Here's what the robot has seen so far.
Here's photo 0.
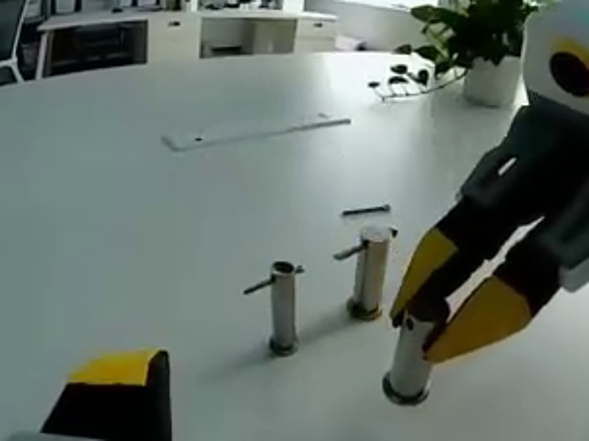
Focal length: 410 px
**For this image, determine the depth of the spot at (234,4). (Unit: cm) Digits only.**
358.1

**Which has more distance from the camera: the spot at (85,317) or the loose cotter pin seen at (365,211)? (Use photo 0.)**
loose cotter pin seen at (365,211)

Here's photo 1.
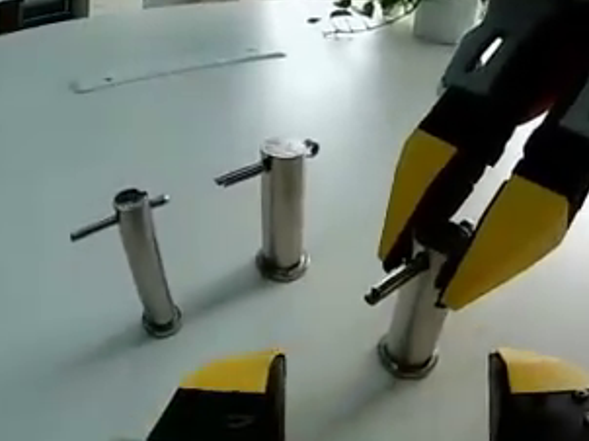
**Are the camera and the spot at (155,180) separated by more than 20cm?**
yes

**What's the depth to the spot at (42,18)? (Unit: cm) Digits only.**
286.9

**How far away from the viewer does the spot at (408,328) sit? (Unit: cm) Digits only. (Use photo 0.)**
17.5

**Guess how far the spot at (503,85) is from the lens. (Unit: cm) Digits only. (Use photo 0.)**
78.5

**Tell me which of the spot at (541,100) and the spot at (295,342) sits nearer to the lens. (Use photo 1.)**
spot at (541,100)

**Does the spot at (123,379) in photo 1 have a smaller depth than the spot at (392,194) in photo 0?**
yes

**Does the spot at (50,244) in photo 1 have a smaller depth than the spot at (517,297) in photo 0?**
no

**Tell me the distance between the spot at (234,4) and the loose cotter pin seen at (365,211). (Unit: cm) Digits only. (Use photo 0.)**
383.8

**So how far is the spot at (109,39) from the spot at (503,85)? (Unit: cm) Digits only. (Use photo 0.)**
380.6

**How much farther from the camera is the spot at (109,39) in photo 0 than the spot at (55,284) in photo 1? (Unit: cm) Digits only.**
328.5

